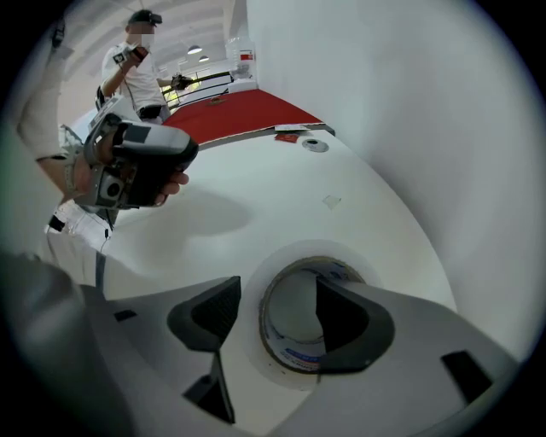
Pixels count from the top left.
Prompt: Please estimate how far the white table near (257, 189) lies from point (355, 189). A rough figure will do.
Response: 183 millimetres.

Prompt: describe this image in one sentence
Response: A fisheye wrist-camera view of a white tabletop with a roll of tape between open gripper jaws, a hand holding a black and grey device on the left, and a person standing in the background near a red surface.

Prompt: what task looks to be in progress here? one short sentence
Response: Looks like the gripper is picking up or placing a roll of tape on the table.

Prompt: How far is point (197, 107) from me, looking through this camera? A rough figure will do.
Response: 740 millimetres.

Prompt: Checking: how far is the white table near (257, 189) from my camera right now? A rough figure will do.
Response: 213 millimetres.

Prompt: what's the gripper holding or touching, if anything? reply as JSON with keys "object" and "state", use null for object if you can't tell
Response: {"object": "roll of tape", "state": "jaws open around or over the roll, firm grip not clear"}

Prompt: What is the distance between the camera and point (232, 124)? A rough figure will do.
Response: 417 millimetres.

